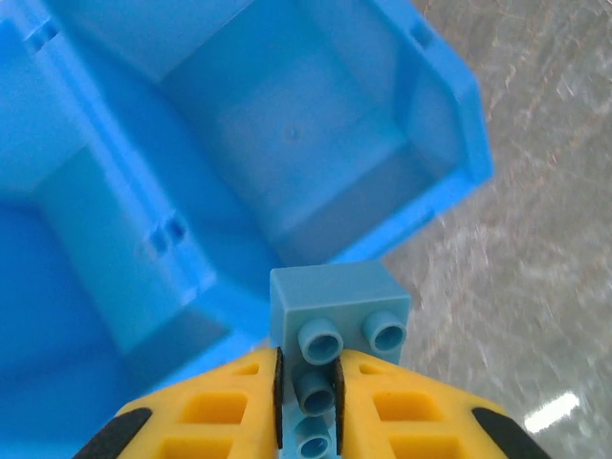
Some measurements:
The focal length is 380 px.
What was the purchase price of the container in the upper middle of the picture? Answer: The price of the container cannot be determined from the photo.
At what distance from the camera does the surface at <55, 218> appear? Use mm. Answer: 322
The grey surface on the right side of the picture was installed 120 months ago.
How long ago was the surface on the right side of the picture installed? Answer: 120 months ago.
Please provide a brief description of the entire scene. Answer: A gripper with yellow fingers holds a light blue toy brick at the bottom of the view. Beyond it, blue open containers stand side by side on a shiny, mottled grey surface.
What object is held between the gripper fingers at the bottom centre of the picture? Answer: It is a light blue toy building brick with round, hollow studs.
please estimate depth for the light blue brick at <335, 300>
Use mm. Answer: 83
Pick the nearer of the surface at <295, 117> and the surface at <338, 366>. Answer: surface at <338, 366>
